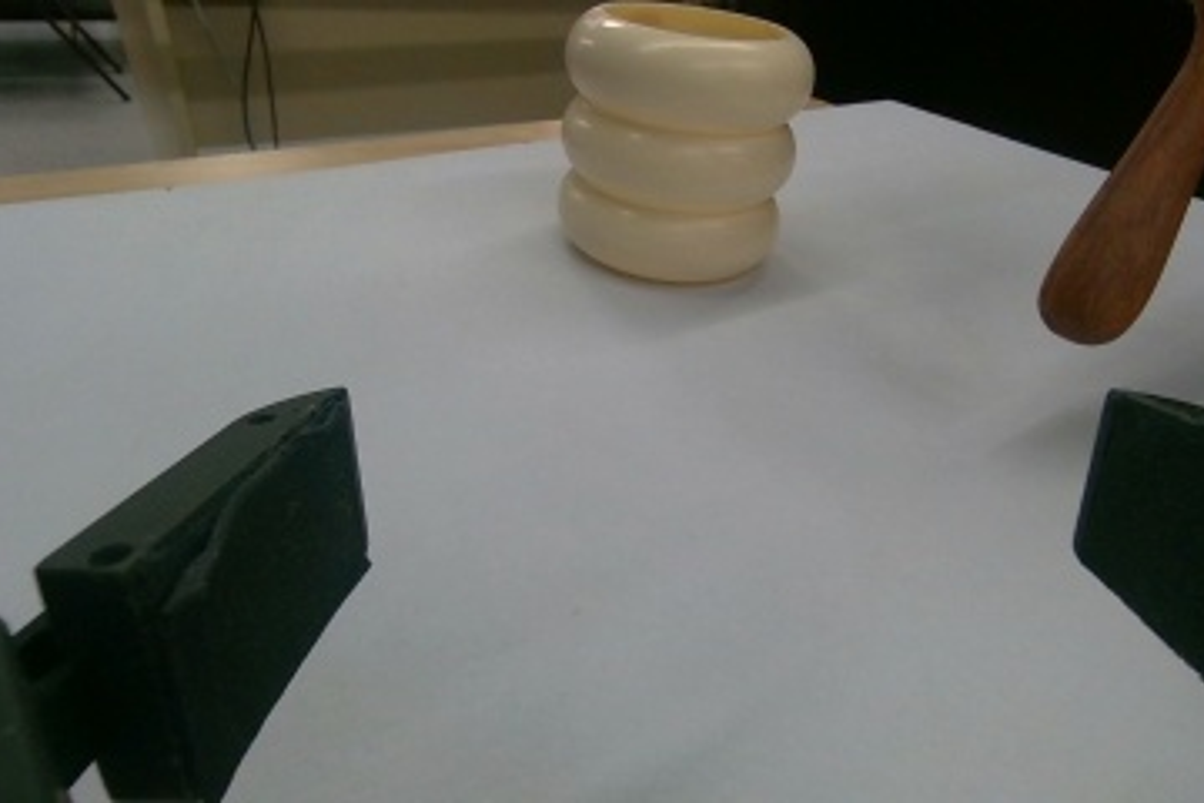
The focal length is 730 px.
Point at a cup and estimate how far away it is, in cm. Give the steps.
Pixel: (687, 142)
Opposite edges: (562, 129), (794, 158)
Size in pixels = sqrt((794 - 562)^2 + (158 - 129)^2) = 234 px
Real size: about 9.9 cm
Depth = focal length * real size / size in pixels = 730 * 9.9 / 234 = 30.9 cm
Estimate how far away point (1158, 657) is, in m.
0.183
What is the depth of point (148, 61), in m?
1.380
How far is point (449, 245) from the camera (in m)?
0.329
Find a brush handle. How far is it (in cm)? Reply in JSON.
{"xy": [1145, 202], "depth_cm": 21.9}
